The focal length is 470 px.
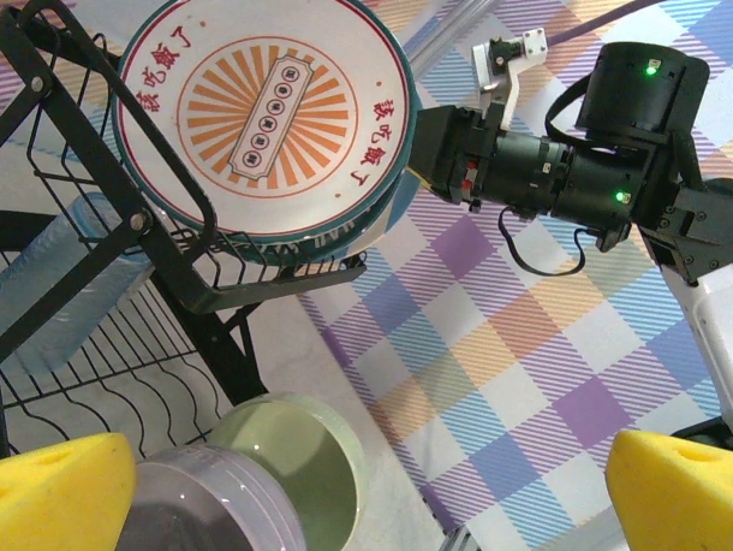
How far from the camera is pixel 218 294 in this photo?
23.5cm

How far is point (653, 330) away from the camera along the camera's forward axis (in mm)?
734

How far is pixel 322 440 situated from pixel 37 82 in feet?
1.151

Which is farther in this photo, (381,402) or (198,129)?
(381,402)

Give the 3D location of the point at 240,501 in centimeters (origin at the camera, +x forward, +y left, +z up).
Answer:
(27.7, 7.5, -13.4)

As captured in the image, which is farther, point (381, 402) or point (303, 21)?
point (381, 402)

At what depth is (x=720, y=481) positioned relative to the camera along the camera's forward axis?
0.069m

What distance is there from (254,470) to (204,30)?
301 mm

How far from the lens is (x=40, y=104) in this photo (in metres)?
0.247

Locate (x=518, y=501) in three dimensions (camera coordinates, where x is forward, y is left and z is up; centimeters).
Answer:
(79.8, -26.0, -38.5)

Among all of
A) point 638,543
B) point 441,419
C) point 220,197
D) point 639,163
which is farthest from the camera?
point 441,419

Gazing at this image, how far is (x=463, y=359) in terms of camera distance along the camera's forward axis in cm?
85.3

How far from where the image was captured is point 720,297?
0.346m

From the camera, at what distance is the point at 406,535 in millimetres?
673

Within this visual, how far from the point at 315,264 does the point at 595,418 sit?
2.050ft

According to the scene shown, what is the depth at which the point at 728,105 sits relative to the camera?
70.2 cm

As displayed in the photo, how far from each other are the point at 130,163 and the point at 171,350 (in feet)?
0.902

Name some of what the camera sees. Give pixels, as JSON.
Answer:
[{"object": "clear tumbler", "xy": [84, 312]}]
